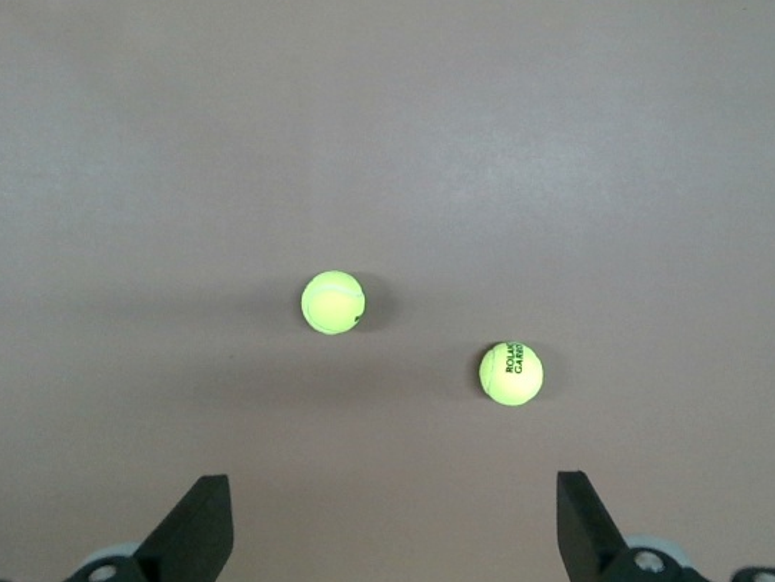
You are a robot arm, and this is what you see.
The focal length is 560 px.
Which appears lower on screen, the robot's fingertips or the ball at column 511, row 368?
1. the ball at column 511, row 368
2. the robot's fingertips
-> 2
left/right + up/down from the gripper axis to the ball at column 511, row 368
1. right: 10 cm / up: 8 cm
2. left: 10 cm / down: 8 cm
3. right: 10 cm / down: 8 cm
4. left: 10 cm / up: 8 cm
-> 3
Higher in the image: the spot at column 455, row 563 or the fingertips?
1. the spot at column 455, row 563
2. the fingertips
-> 2
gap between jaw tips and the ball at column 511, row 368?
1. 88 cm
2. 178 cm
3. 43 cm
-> 3
